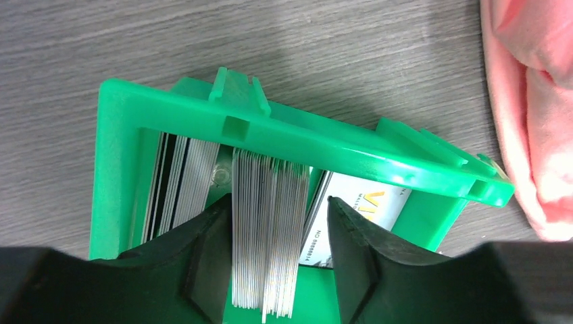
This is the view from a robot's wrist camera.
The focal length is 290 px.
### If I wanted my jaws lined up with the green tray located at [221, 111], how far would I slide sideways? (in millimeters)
Left: 16 millimeters.

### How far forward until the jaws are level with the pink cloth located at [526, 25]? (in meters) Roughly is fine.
0.05 meters.

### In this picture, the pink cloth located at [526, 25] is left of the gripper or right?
Right.

